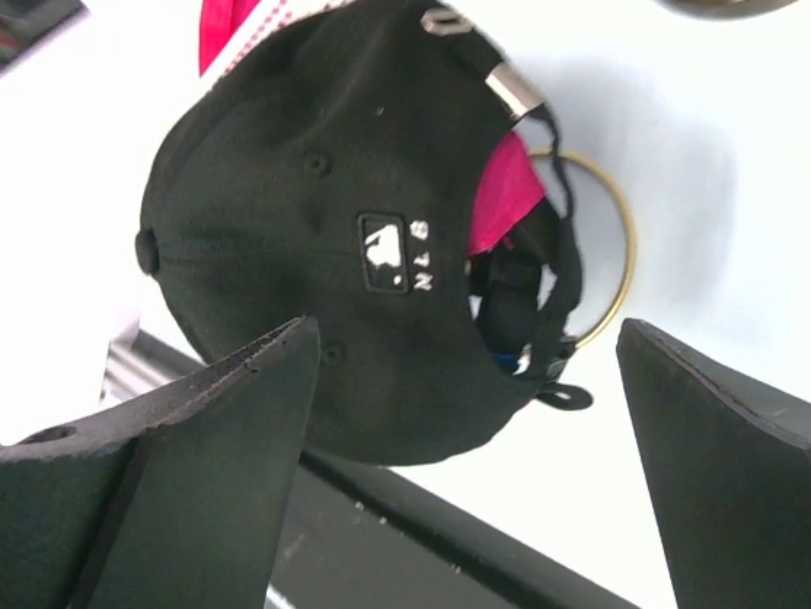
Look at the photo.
Q1. Could you tell me how far to the left or right the black cap is from the fingers?
A1. 41 mm left

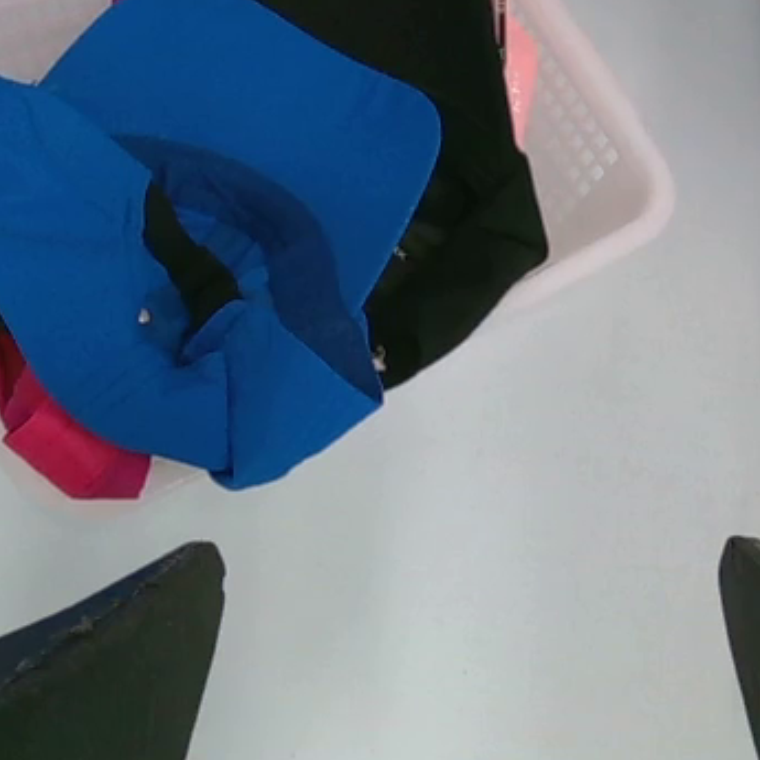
Q2. Could you tell me how far to the left or right the blue cap at column 53, row 241 is from the fingers?
A2. 147 mm left

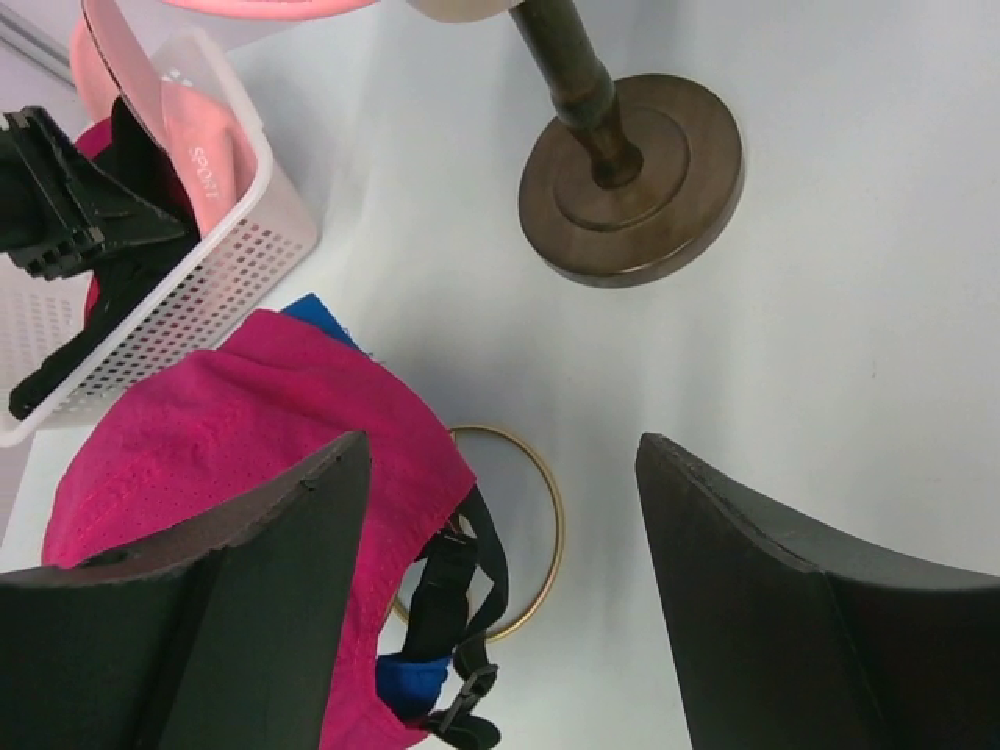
Q3. Could you tell me how far to the left or right the royal-blue cap at column 411, row 685 is from the fingers?
A3. 33 mm left

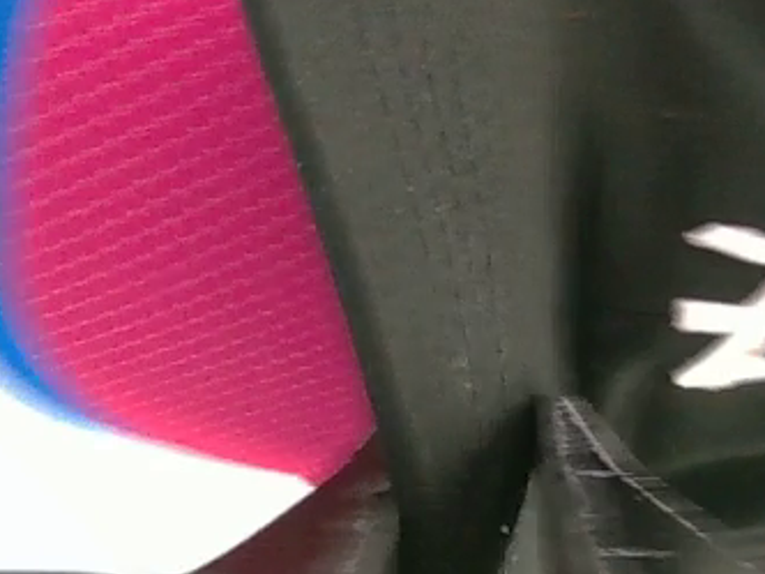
Q4. Could you tell me how far to the left or right the peak at column 438, row 328 is from the fingers?
A4. 5 mm left

